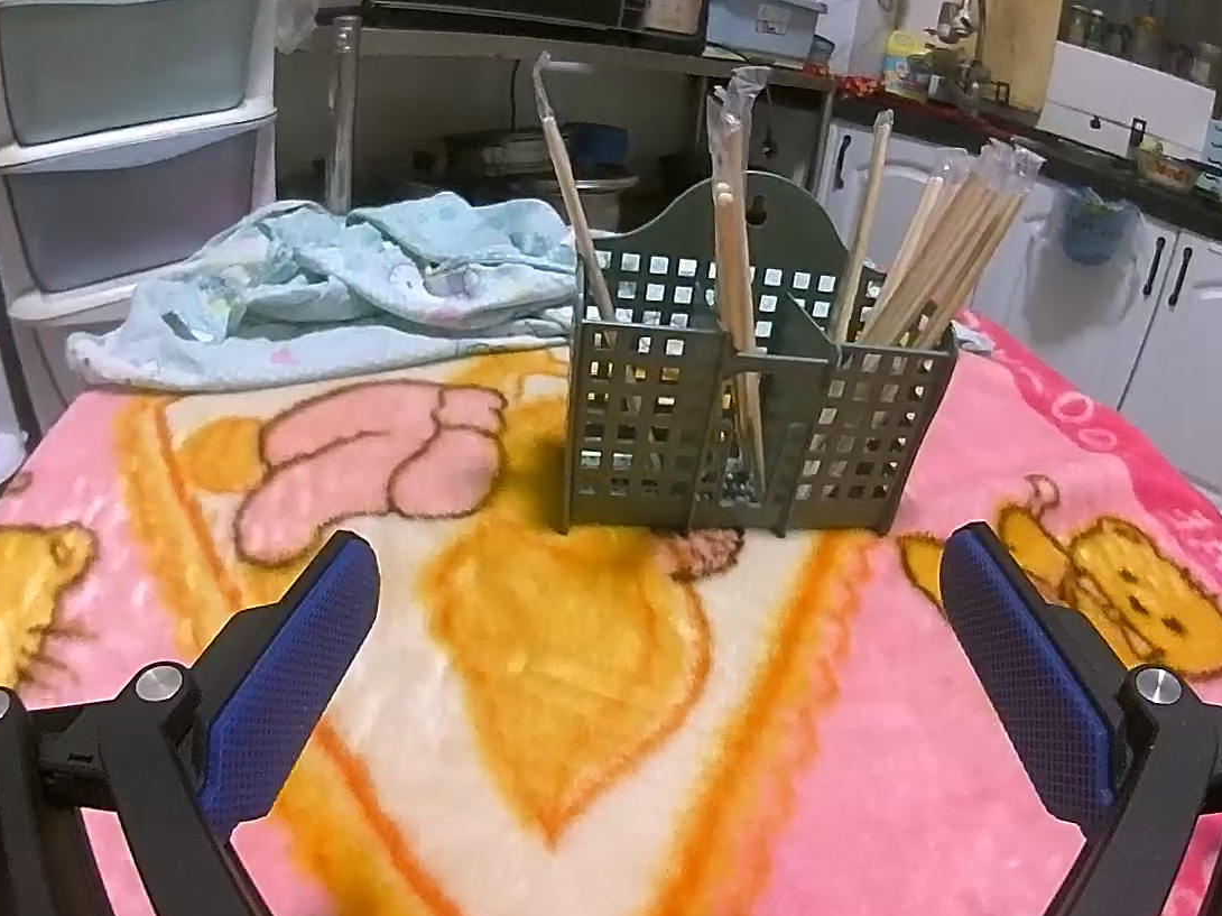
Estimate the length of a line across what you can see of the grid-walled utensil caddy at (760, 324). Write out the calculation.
Actual size: about 17.4 cm
Endpoints: (758, 527), (763, 172)
Size in pixels = sqrt((763 - 758)^2 + (527 - 172)^2) = 355 px
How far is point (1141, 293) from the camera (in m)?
1.151
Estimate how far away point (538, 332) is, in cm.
49.0
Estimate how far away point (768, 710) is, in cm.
23.3
